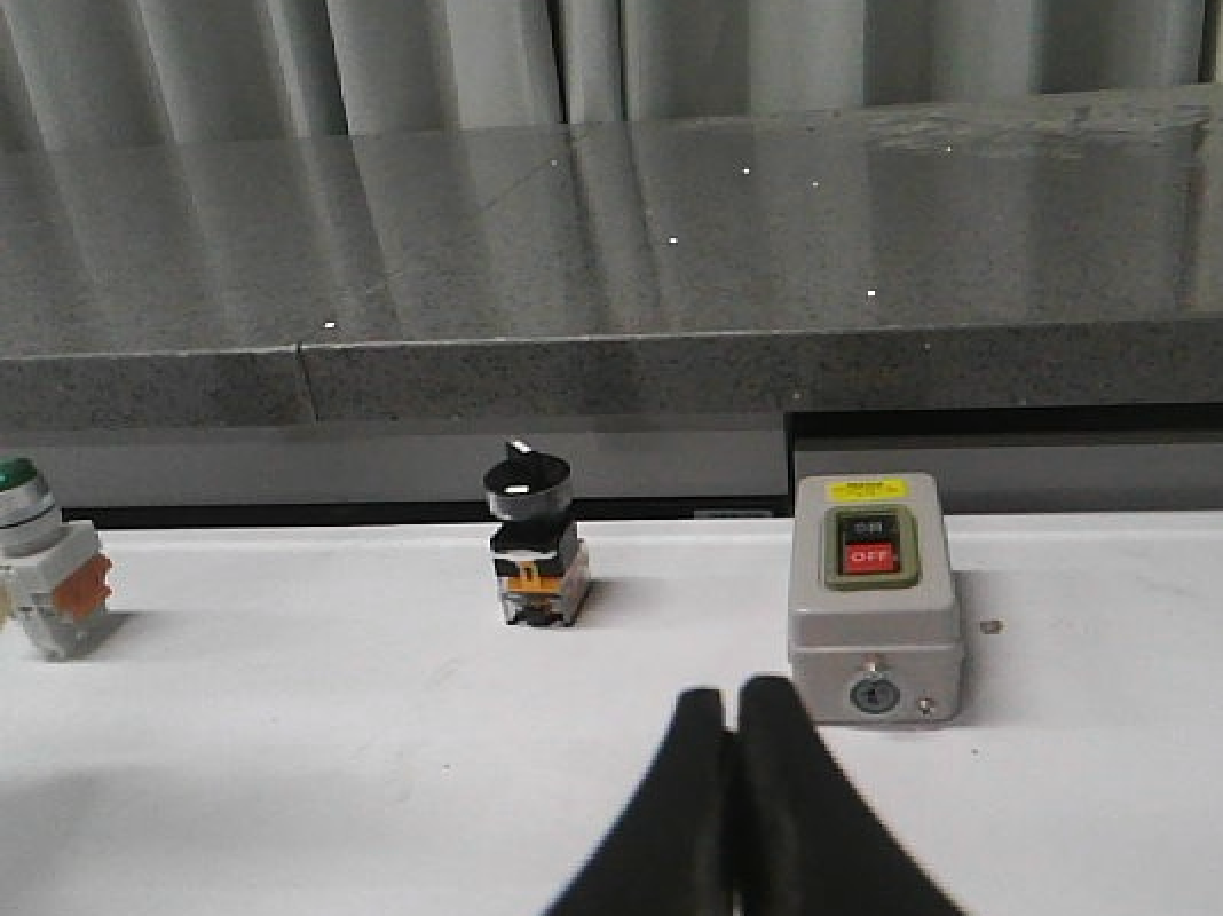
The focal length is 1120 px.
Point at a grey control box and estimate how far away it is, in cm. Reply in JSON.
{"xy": [873, 596], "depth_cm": 38.2}
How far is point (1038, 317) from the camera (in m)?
0.485
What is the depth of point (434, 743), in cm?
40.9
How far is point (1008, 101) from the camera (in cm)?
103.6
